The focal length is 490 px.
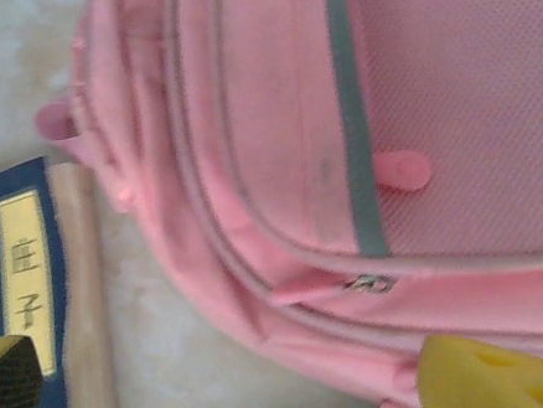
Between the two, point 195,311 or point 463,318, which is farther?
point 195,311

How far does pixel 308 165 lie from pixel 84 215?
13.8 cm

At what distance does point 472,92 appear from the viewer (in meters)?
0.17

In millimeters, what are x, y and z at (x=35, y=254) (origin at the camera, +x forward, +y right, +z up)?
(240, -120, -26)

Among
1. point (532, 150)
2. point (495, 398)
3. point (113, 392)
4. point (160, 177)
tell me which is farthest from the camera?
point (113, 392)

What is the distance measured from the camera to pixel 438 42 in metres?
0.18

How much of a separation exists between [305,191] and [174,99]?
0.07 m

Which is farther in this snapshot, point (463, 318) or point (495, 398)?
point (463, 318)

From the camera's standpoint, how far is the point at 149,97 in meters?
0.21

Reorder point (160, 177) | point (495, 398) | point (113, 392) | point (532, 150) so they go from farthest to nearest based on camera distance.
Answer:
point (113, 392) → point (160, 177) → point (532, 150) → point (495, 398)

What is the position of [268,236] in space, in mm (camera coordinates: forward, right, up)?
(185, -1, -12)

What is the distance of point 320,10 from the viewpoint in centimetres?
18.0

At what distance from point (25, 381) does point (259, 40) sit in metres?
0.15

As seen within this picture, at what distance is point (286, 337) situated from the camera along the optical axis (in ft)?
0.67

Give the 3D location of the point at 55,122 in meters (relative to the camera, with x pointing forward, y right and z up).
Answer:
(0.266, -0.123, 0.047)

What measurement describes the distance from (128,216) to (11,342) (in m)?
0.19

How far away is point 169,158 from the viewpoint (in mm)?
208

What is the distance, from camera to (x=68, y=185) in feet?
0.81

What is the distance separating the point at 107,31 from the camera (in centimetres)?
20.7

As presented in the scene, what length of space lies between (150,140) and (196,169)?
0.076ft

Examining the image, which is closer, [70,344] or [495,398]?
[495,398]

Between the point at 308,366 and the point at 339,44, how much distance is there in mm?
130

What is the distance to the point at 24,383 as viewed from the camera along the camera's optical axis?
0.09m
